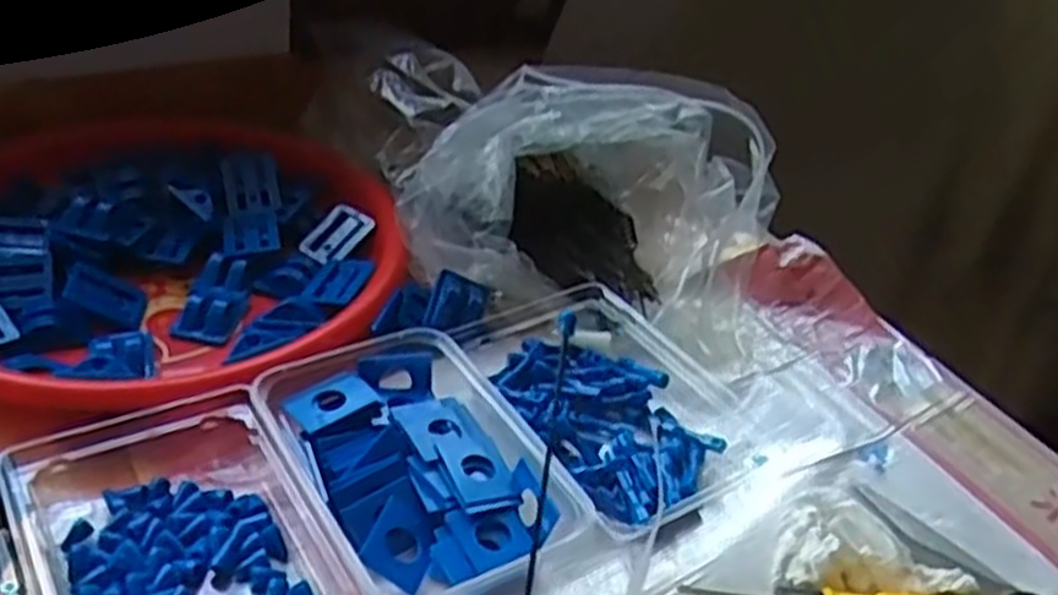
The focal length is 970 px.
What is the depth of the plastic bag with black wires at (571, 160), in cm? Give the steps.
Endpoints: (380, 165), (775, 211)
Real size ≈ 26.6 cm
Size in pixels = √((775 - 380)² + (211 - 165)²) = 398 px
Depth = focal length · real size / size in pixels = 970 · 26.6 / 398 = 64.8 cm
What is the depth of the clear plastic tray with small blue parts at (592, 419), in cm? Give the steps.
Endpoints: (530, 302), (705, 493)
Real size ≈ 14.7 cm
Size in pixels = √((705 - 530)² + (493 - 302)²) = 259 px
Depth = focal length · real size / size in pixels = 970 · 14.7 / 259 = 55.1 cm
